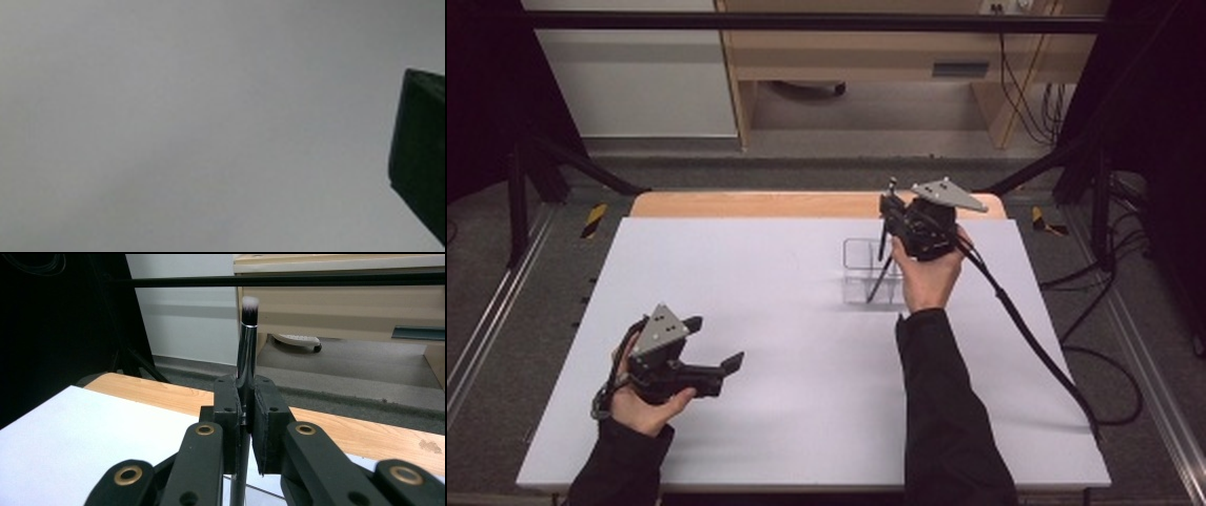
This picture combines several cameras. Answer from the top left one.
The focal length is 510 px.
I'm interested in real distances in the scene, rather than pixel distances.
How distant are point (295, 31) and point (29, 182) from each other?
166 mm

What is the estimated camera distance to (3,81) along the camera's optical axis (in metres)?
0.238

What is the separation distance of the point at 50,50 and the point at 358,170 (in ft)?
0.522

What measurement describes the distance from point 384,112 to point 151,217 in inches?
5.05

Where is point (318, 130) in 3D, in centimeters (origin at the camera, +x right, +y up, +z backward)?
(4.4, -0.1, -25.4)

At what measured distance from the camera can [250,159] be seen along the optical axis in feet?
0.779

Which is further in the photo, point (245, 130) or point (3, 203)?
point (245, 130)

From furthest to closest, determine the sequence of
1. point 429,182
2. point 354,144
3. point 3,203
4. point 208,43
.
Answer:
point 208,43
point 354,144
point 3,203
point 429,182

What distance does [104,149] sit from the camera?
0.743 feet

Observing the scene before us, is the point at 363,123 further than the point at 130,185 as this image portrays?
Yes

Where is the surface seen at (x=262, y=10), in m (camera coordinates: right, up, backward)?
(0.022, 0.067, -0.299)

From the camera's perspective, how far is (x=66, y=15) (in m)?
0.271

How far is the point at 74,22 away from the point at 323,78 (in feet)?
0.445

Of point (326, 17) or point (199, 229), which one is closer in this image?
point (199, 229)

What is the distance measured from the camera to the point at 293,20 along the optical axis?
0.298 metres

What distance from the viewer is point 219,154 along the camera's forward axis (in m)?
0.236

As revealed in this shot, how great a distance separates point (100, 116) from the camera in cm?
23.6

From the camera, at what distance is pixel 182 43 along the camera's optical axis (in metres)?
0.273

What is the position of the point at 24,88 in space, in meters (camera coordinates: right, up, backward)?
(-0.096, 0.018, -0.238)

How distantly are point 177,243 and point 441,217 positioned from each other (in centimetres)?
13.0

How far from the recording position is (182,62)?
265 millimetres

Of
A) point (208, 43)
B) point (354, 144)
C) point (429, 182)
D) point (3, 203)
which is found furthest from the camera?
point (208, 43)

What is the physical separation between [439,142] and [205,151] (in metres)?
0.150
